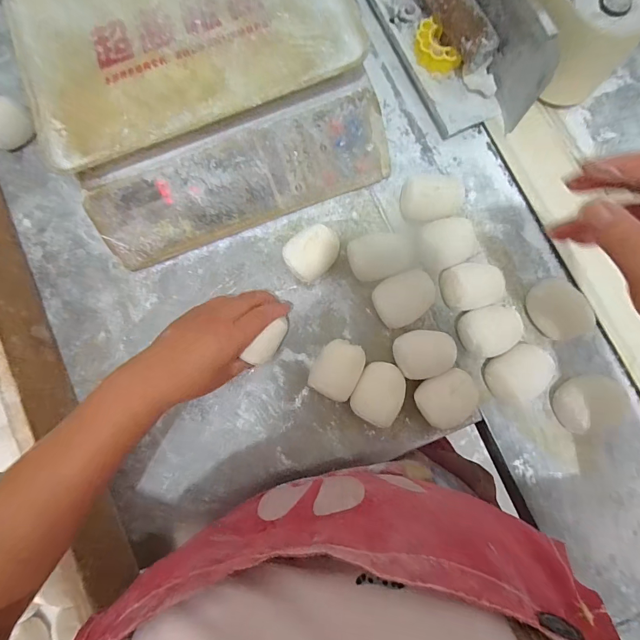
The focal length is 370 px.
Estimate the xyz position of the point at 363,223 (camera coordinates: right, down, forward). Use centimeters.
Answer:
(5.1, -11.4, 43.5)

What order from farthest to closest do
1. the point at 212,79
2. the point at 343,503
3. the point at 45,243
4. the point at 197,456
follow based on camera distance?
the point at 45,243
the point at 197,456
the point at 212,79
the point at 343,503

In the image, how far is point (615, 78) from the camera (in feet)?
1.485

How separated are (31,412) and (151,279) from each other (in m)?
0.181

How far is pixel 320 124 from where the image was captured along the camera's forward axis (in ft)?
1.266

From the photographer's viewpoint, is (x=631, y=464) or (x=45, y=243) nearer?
(x=631, y=464)

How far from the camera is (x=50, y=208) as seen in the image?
462 millimetres

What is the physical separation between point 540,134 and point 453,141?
100 mm

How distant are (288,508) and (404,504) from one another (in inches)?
3.76

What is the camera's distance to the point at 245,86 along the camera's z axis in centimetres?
35.9

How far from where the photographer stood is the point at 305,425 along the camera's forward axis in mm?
409

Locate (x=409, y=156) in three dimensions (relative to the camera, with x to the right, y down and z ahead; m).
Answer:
(0.108, -0.198, 0.444)

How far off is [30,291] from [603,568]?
27.37 inches

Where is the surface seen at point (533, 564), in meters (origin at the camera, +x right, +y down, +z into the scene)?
(0.125, 0.143, 0.216)

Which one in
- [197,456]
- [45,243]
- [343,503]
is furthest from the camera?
[45,243]

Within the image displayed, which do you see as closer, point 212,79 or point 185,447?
point 212,79

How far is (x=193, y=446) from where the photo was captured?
0.414 metres

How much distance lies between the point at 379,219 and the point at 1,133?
0.474m

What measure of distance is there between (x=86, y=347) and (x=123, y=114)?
26.1 cm

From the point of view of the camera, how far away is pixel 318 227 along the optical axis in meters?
0.397

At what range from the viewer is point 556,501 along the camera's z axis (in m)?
0.385

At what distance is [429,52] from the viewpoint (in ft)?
1.419

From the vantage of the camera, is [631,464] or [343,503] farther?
[631,464]
